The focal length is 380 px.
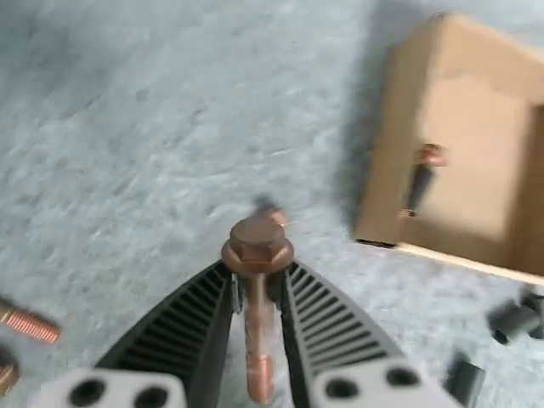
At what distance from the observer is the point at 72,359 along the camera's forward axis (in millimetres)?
222

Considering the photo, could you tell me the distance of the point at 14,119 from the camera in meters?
0.215

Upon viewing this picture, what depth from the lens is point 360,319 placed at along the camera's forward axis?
9.0 centimetres

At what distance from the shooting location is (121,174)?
0.231m

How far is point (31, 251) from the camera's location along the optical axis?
0.712ft

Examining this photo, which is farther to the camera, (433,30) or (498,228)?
(498,228)

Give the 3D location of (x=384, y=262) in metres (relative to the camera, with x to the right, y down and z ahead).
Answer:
(0.082, 0.043, 0.280)

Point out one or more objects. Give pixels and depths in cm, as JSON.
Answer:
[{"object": "copper bolt", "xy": [257, 255], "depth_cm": 10.9}]

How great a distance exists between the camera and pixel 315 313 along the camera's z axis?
0.093m

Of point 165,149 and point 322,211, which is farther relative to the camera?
point 322,211

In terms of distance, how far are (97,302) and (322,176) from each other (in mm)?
163

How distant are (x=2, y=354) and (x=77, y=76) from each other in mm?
163

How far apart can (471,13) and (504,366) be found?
28.2 centimetres

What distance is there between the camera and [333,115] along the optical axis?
0.886 feet

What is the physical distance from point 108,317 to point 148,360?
165 millimetres

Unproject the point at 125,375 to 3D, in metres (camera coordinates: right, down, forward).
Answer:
(-0.027, 0.032, 0.072)

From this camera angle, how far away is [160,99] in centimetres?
23.7

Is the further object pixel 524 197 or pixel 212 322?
pixel 524 197
